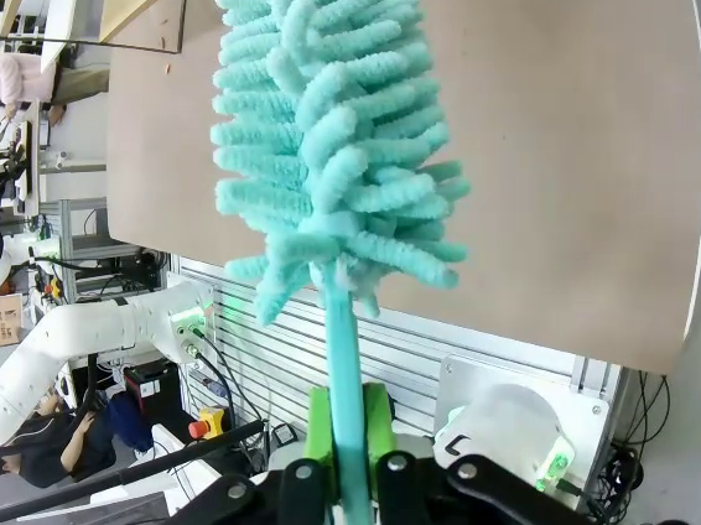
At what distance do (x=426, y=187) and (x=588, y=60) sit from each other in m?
0.32

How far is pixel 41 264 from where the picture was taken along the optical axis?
5.989 ft

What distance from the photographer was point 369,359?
0.66 metres

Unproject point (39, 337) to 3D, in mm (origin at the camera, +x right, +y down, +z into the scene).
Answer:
(-604, 140, 725)

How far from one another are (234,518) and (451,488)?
0.162ft

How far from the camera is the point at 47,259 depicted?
1.75 metres

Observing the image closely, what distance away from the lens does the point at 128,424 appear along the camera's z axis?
1.81 metres

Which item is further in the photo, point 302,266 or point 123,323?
point 123,323

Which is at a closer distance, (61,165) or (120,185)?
(120,185)

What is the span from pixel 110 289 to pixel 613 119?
88.36 inches

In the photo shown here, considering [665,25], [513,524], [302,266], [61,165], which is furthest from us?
[61,165]

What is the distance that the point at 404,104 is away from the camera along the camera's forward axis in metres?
0.12

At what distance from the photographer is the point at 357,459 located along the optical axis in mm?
115

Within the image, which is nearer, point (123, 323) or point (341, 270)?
point (341, 270)

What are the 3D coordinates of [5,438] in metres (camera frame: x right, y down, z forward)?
(-0.658, 0.331, 0.636)

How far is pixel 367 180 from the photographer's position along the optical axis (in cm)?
11.7

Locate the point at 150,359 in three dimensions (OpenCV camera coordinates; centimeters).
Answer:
(-101.2, 48.7, 210.1)

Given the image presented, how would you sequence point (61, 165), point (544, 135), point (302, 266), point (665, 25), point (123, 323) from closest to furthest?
point (302, 266) → point (665, 25) → point (544, 135) → point (123, 323) → point (61, 165)

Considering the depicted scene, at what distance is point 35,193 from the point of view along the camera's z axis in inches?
69.05

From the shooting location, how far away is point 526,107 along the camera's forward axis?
37.9 cm

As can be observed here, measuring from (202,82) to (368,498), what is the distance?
30.02 inches

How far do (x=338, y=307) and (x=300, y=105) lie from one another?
55 mm

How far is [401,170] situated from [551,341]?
13.19 inches
